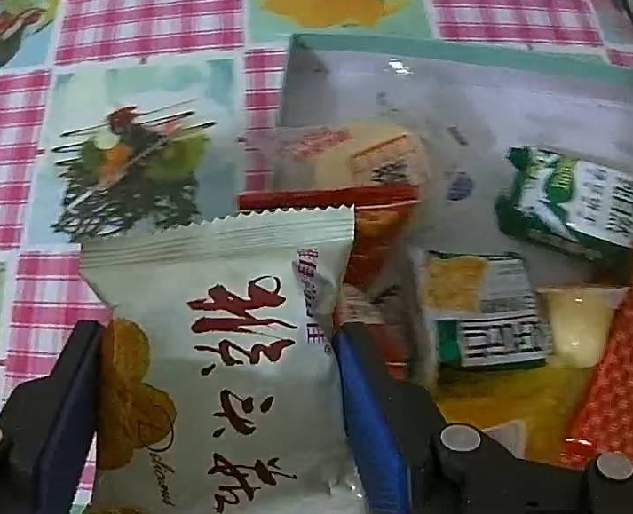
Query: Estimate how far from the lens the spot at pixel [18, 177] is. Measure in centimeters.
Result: 27.5 cm
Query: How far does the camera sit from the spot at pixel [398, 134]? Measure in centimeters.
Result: 22.6 cm
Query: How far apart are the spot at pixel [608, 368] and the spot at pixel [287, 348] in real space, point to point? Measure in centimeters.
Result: 18.7 cm
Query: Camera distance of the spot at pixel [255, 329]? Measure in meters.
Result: 0.111 m
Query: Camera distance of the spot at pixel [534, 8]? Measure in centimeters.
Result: 32.2 cm
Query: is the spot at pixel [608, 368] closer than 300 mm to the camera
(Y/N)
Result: Y
